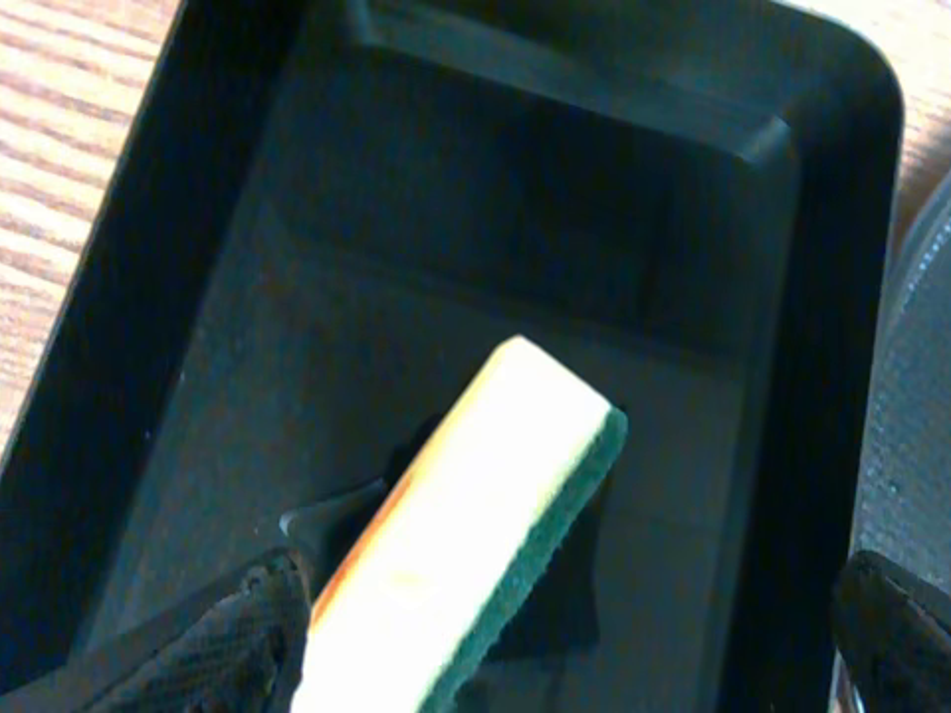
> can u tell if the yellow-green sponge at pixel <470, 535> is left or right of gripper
Left
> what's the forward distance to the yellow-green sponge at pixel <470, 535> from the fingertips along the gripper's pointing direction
3.1 centimetres
